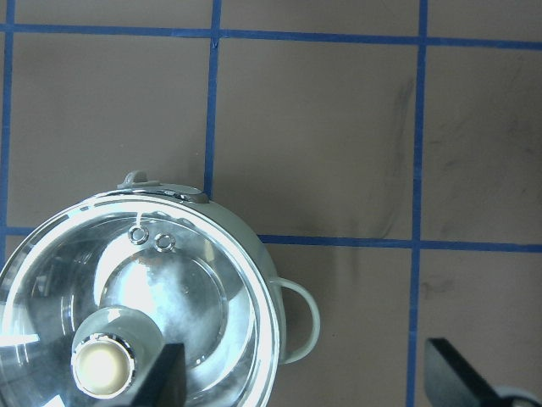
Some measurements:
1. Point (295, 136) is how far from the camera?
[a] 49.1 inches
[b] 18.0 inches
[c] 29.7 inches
b
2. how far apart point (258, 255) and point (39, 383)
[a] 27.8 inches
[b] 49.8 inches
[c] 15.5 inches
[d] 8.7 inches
d
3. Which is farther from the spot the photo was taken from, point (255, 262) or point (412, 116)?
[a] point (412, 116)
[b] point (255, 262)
a
